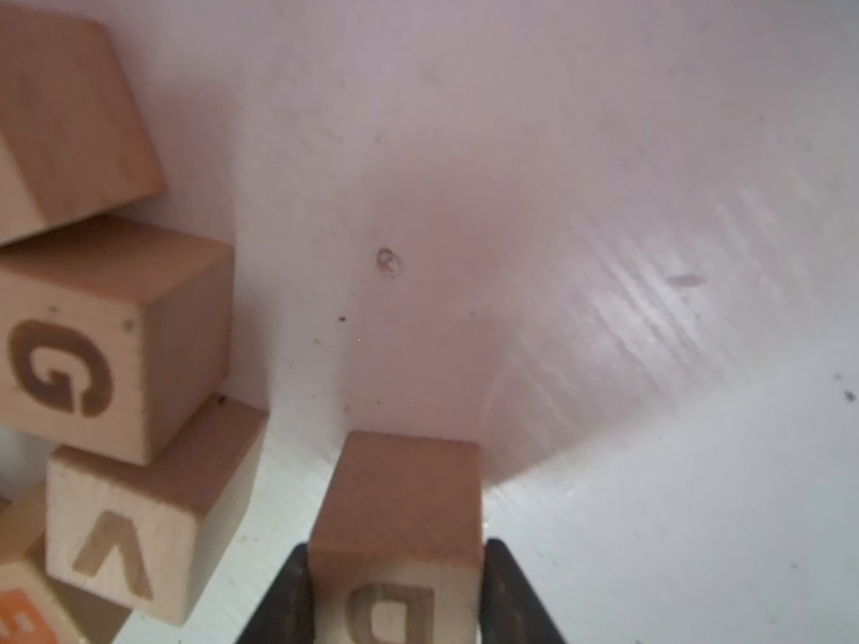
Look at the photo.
1. Would you need to slide right to line up with the small light-wood cube at (101, 304)? Write 1 for yes and 0 for no.
0
2. So how far away from us is the small light-wood cube at (101, 304) in this picture? In millimeters, please.
About 72 millimeters
